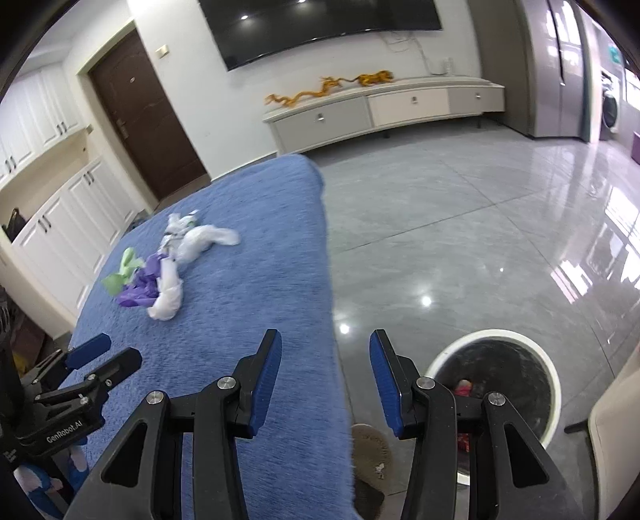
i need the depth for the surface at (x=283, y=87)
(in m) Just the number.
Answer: 1.29
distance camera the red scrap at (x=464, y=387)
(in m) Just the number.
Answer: 0.42
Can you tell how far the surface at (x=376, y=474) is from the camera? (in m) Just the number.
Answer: 0.38
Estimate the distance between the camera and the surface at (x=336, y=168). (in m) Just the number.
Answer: 1.38
